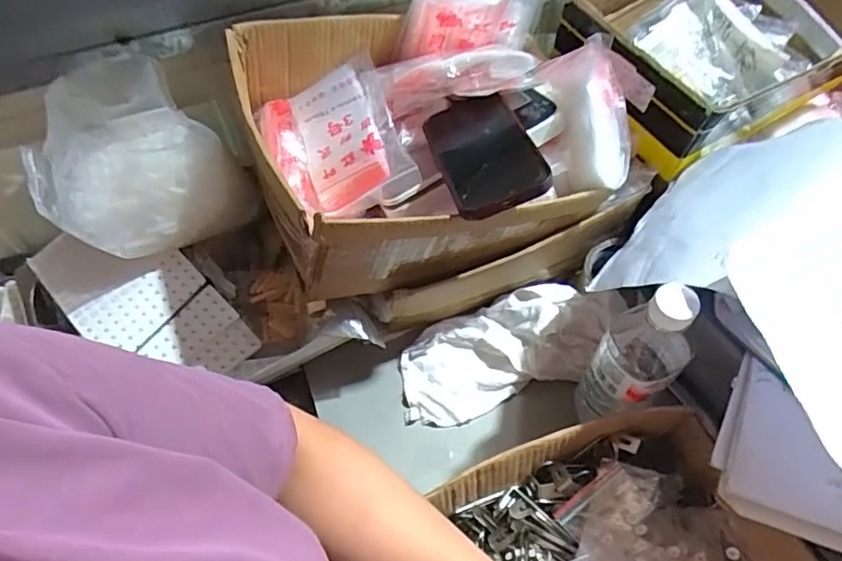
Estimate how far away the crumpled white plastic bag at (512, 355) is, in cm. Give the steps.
Edge pixels: (401, 391), (626, 305)
Real size ≈ 26.7 cm
Size in the image = √((626 − 401)² + (391 − 305)²) = 241 px
Focal length ≈ 560 px
Distance = focal length × real size / size in the image = 560 × 26.7 / 241 = 62.0 cm
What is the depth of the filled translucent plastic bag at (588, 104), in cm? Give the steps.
Edge pixels: (582, 46), (614, 192)
Real size ≈ 14.2 cm
Size in the image = √((614 − 582)² + (192 − 46)²) = 149 px
Distance = focal length × real size / size in the image = 560 × 14.2 / 149 = 53.4 cm
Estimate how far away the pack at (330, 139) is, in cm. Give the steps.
Edge pixels: (307, 87), (363, 213)
Real size ≈ 13.7 cm
Size in the image = √((363 − 307)² + (213 − 87)²) = 138 px
Distance = focal length × real size / size in the image = 560 × 13.7 / 138 = 55.6 cm
